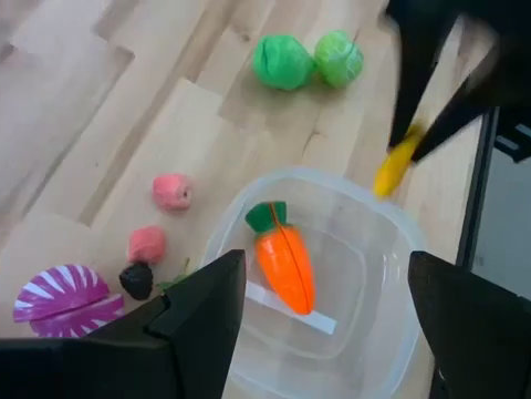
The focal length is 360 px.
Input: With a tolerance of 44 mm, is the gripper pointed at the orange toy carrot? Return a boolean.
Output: false
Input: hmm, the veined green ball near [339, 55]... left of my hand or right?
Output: right
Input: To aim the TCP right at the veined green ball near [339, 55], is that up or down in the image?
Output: up
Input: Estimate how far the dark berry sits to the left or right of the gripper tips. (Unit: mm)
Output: 126 to the left
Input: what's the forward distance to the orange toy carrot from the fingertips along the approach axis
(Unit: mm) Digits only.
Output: 145
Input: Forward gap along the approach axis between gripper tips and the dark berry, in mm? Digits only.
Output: 127
